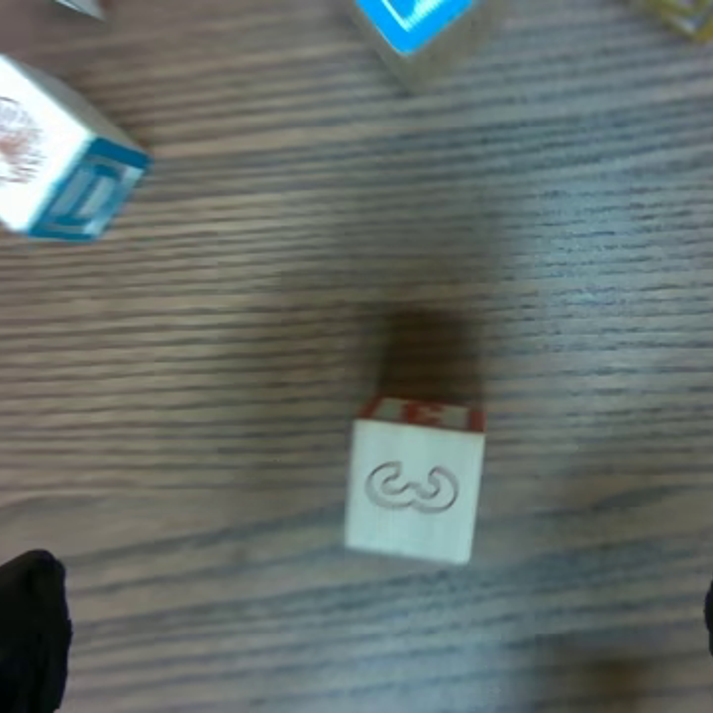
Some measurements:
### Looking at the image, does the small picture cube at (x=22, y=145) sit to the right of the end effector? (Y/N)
N

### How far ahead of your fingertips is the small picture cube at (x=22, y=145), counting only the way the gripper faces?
78 mm

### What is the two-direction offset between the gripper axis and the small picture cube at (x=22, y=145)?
86 mm to the left and 54 mm up

